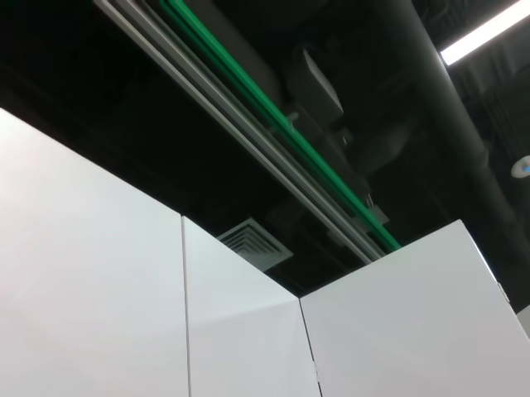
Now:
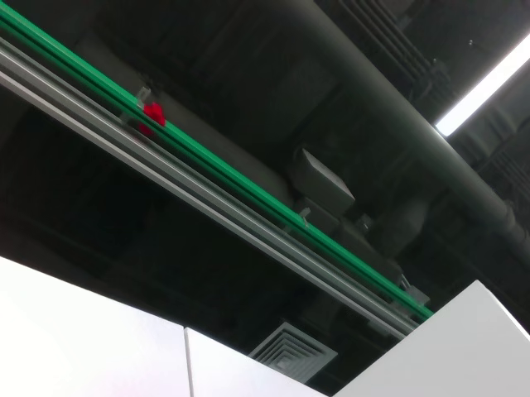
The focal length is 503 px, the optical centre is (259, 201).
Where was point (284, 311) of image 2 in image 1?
[251, 207]
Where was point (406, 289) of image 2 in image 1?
[369, 208]
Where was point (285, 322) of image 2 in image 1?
[250, 218]
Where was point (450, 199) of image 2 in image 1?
[431, 129]
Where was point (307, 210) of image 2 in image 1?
[295, 115]
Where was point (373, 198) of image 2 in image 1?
[360, 115]
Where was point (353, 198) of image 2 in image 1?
[341, 111]
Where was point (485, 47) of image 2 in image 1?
out of view
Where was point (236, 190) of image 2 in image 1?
[230, 81]
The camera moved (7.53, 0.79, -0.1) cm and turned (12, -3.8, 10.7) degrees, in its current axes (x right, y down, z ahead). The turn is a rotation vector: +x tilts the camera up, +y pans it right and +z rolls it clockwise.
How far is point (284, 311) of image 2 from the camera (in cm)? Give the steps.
In image 1: (251, 207)
Lens distortion: small
Corrected for the turn = (251, 207) rotated by (-12, 3.8, -10.7) degrees = (296, 312)
Parallax in x = 296 − 284 = 12 px
Pixels from centre = 296 − 259 = 37 px
Depth = (focal length × move right − pixels from centre × move ahead) / parallax = (503 × 7.53 − 37 × (-0.1)) / 12 = (3787.59 − (-3.7)) / 12 = 3791.29 / 12 = 315.9 cm
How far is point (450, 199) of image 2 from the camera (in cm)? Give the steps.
In image 1: (431, 129)
Lens distortion: small
Corrected for the turn = (431, 129) rotated by (-12, 3.8, -10.7) degrees = (459, 200)
Parallax in x = 459 − 450 = 9 px, too small to triangulate
Estimated depth ≈ 378.6 cm
